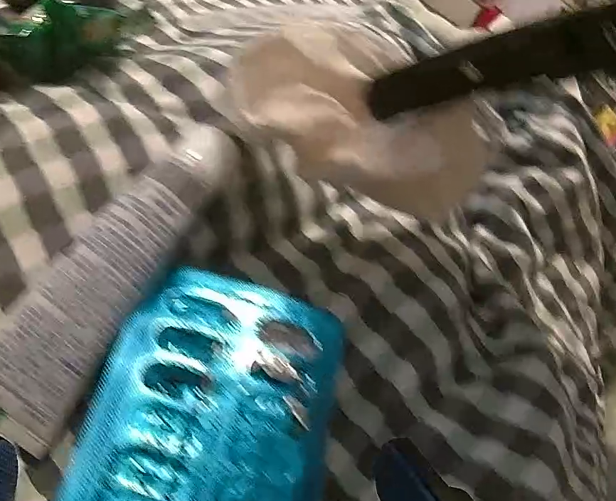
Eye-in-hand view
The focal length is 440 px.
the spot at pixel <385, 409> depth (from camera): 13.6 cm
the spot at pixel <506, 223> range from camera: 21.4 cm
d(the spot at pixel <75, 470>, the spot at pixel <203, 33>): 22.8 cm
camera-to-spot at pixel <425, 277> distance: 17.0 cm
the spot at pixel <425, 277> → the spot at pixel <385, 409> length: 5.7 cm
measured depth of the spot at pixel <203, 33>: 22.4 cm
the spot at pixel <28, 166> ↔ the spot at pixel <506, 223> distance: 21.7 cm
